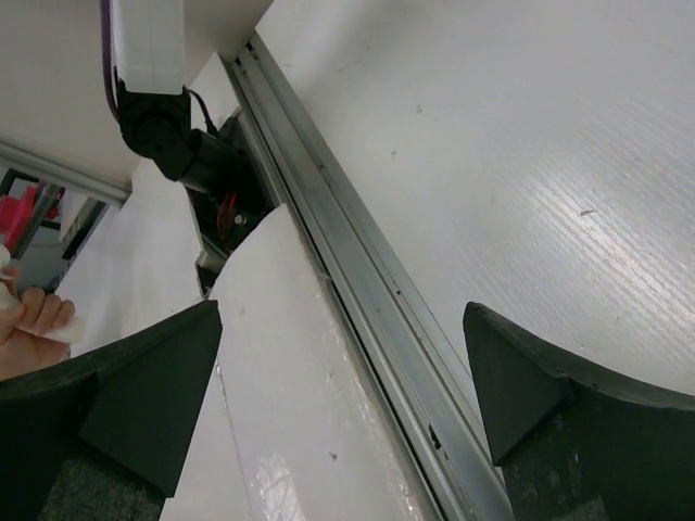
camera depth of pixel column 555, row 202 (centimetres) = 25
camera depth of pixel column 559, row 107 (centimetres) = 26
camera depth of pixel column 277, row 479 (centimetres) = 32
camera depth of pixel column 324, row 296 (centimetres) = 34
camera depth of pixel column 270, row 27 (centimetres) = 58
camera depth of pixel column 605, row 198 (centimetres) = 23
